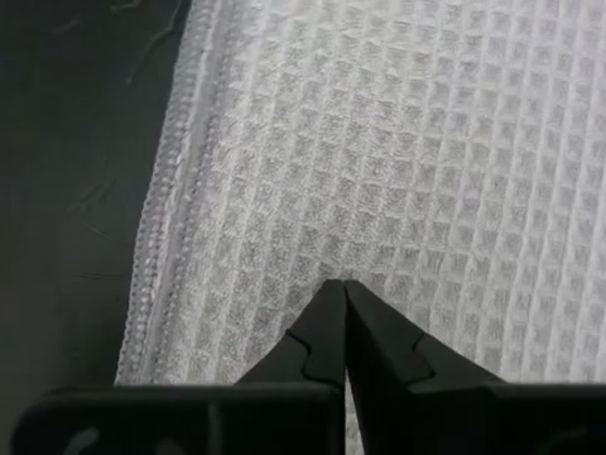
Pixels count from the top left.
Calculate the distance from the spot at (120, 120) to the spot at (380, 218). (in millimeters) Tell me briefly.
It's about 78 mm.

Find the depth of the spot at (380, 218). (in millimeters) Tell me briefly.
The camera is 122 mm from the spot at (380, 218).

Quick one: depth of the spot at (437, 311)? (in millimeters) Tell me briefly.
It's 122 mm away.

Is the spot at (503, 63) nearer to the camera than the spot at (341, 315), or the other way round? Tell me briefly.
The spot at (341, 315), it seems.

